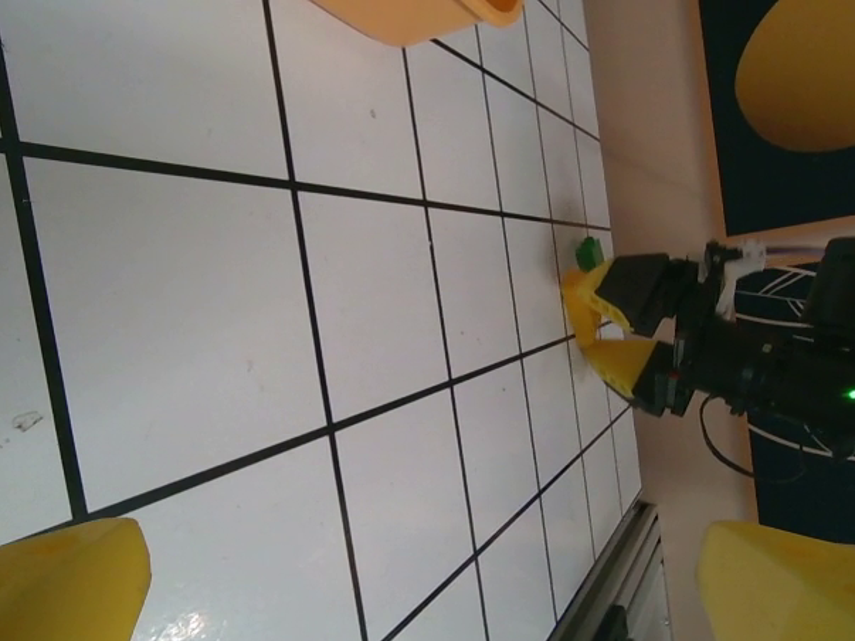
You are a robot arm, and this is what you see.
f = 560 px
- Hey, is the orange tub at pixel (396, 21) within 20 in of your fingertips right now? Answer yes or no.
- yes
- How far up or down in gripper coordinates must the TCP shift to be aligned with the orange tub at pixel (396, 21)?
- up by 3.6 in
